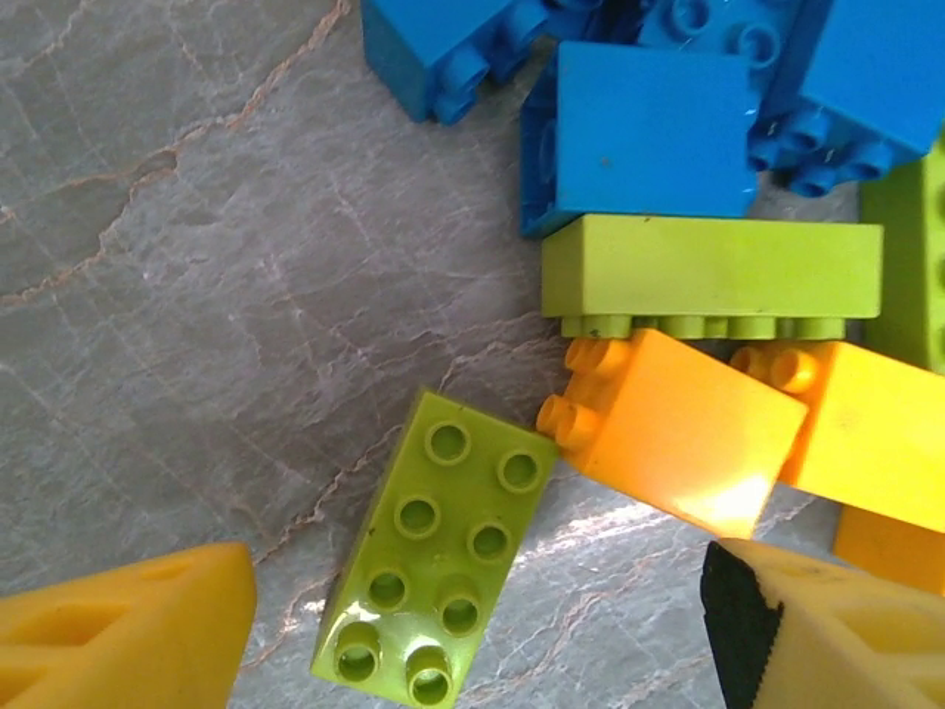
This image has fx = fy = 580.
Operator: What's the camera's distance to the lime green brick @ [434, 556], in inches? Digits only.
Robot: 4.8
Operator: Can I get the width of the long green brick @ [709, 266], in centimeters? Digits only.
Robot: 2.5
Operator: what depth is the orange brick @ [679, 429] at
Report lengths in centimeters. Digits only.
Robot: 11.5
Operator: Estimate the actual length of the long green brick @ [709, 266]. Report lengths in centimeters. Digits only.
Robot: 6.9
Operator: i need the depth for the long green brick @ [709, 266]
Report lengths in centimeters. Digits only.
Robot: 11.4
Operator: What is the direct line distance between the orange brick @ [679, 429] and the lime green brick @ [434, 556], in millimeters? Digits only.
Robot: 56
